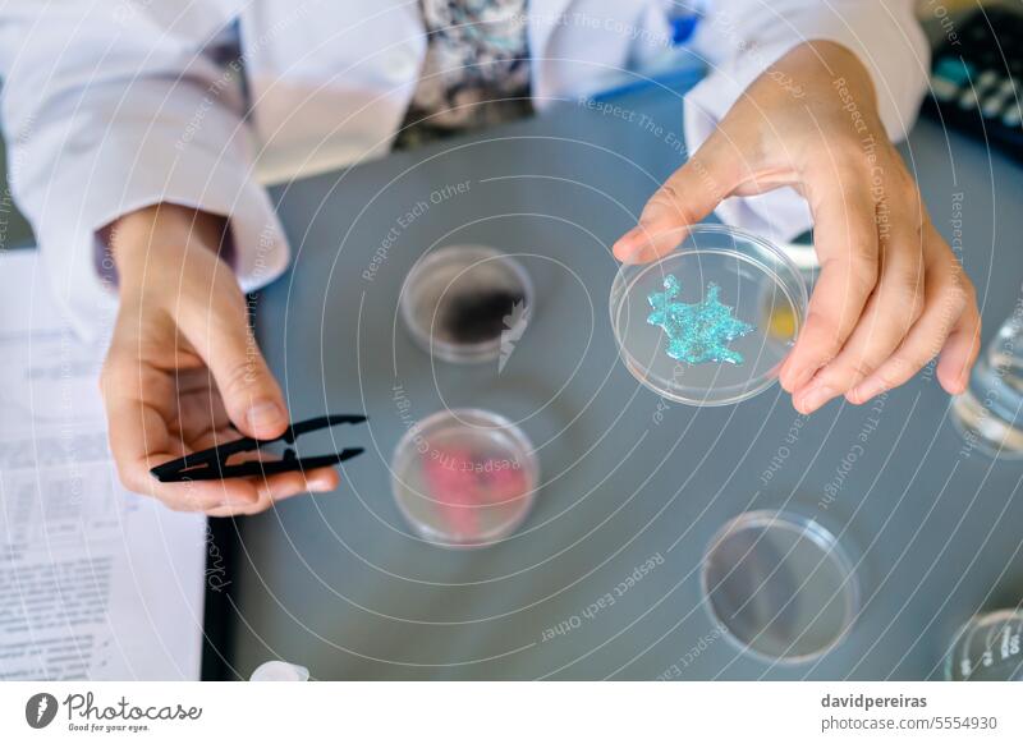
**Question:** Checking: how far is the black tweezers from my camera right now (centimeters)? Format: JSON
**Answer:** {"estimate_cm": 55.5}

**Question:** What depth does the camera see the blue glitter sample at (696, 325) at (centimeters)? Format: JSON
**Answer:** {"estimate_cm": 56.7}

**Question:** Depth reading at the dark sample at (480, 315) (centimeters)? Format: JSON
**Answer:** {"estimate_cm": 61.3}

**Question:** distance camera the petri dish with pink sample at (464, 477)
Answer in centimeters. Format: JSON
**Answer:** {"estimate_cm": 59.3}

